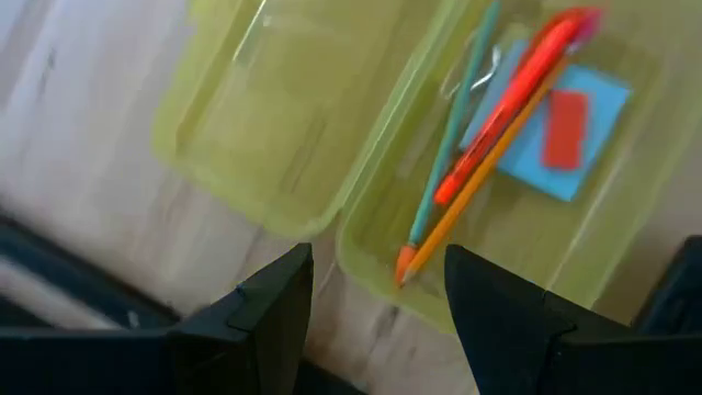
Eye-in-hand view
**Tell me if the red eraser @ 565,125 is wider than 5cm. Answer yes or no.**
no

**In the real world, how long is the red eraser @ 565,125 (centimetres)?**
Looks like 4.9cm.

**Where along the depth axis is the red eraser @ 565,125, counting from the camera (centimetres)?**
That's 22.3cm.

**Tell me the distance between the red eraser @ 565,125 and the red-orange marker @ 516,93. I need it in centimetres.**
Straight line: 3.7cm.

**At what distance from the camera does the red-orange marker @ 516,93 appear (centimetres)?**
Looks like 22.2cm.

